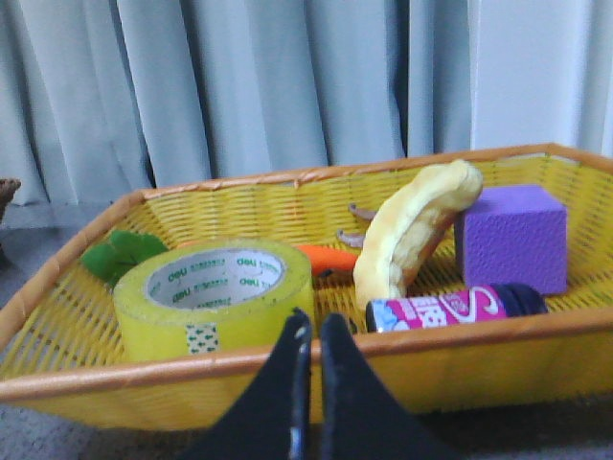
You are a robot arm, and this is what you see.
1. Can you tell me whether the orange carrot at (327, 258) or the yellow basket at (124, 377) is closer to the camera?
The yellow basket.
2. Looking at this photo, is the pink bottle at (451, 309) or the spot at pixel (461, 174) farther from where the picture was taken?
The spot at pixel (461, 174).
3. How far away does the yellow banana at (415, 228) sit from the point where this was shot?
12.3 inches.
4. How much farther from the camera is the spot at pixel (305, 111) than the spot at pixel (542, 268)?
12.0 inches.
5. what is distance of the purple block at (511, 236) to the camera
11.9 inches.
